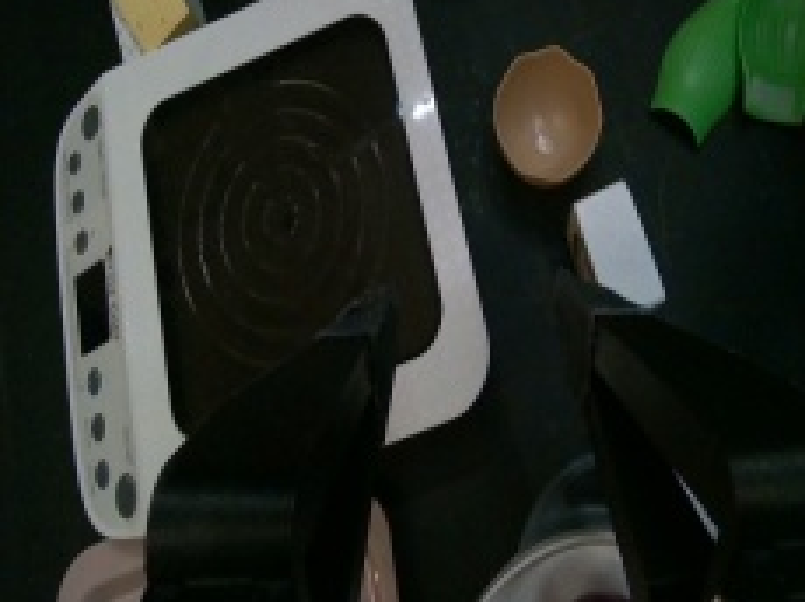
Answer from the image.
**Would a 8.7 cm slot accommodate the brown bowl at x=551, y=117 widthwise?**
Yes

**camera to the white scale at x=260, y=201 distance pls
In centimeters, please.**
23.1

